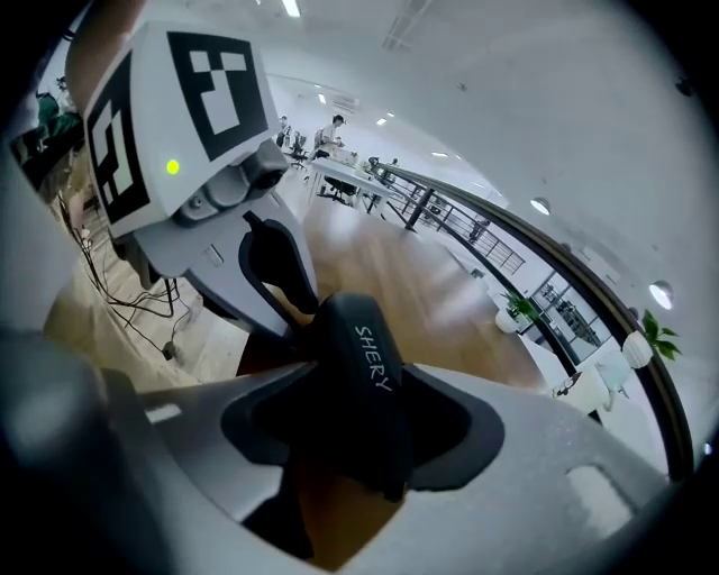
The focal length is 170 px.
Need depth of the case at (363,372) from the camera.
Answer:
About 94 mm
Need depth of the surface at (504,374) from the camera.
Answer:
About 218 mm
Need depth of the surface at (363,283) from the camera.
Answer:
About 258 mm
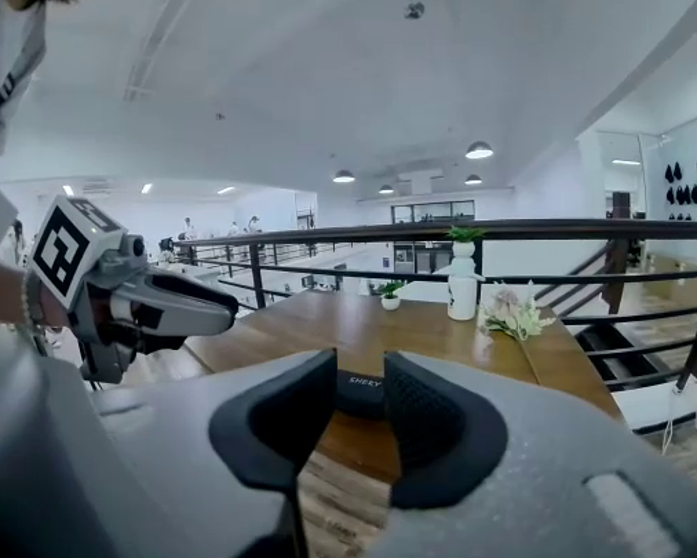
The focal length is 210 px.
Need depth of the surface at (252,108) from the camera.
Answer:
About 2613 mm
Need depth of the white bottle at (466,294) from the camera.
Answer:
About 522 mm
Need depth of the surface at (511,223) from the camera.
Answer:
About 582 mm
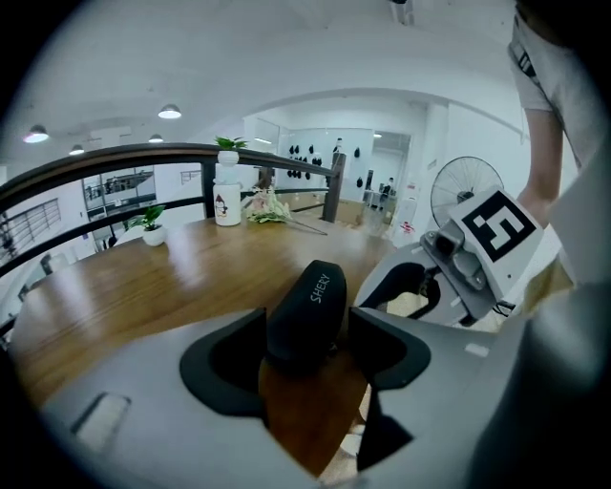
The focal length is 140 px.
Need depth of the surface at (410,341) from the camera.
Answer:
About 48 mm
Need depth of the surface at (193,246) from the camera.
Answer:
About 286 mm
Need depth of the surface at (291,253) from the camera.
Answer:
About 323 mm
